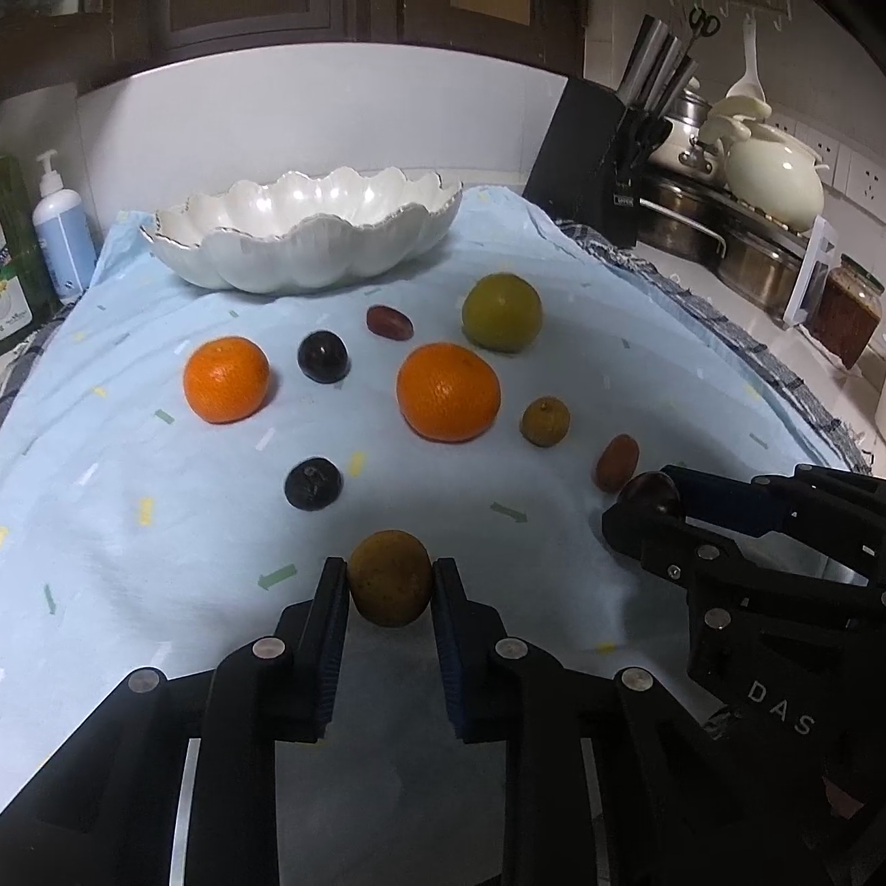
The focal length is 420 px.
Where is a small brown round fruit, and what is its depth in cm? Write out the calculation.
Location: (388, 564)
Edges: (389, 529), (389, 626)
Size in the image = 626 − 529 = 97 px
True size ≈ 2.7 cm
Depth = focal length × true size ÷ size in the image = 420 × 2.7 ÷ 97 = 11.7 cm
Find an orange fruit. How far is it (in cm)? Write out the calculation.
Location: (448, 392)
Edges: (396, 392), (500, 392)
Size in the image = 500 − 396 = 104 px
True size ≈ 4.5 cm
Depth = focal length × true size ÷ size in the image = 420 × 4.5 ÷ 104 = 18.2 cm
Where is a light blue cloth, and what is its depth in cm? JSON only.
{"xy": [123, 530], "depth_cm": 15.1}
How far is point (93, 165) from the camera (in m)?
0.293
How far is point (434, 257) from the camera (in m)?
0.347
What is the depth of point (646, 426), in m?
0.194
